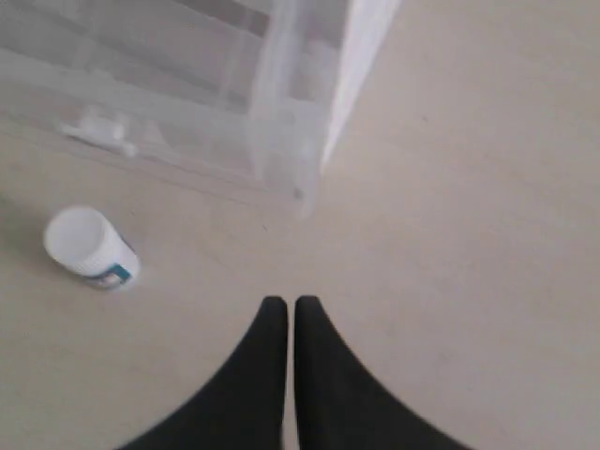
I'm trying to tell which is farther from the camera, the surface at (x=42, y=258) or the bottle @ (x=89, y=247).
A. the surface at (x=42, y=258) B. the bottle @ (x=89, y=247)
A
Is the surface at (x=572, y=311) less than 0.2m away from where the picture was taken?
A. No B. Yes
A
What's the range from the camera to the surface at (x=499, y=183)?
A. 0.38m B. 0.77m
A
